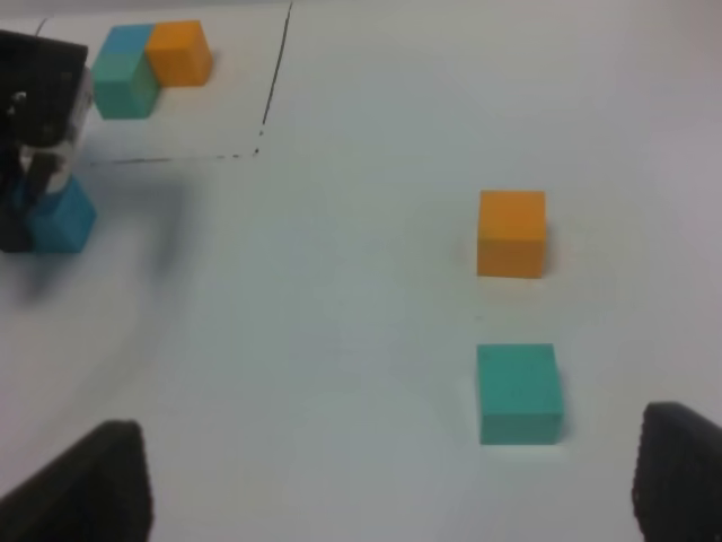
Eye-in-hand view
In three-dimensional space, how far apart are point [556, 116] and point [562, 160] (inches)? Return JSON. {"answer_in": 2.0}
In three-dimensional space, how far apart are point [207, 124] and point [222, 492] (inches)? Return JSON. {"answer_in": 12.3}
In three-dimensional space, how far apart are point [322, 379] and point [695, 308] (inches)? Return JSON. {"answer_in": 8.9}
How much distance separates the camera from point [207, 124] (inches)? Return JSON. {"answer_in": 22.1}
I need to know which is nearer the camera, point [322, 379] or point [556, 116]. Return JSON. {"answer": "point [322, 379]"}
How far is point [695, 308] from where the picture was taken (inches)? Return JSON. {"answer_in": 16.3}
